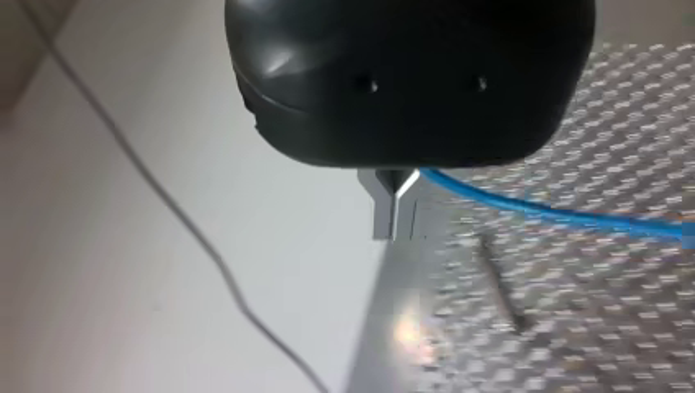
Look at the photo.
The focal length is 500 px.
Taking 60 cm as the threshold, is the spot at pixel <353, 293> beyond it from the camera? no
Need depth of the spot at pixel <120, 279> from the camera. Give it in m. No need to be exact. Estimated at 0.53 m.
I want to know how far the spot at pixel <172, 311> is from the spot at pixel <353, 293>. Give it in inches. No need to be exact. I'd say 7 in.
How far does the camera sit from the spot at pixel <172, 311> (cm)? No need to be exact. Somewhere near 48 cm.
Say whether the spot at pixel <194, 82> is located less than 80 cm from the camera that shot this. yes
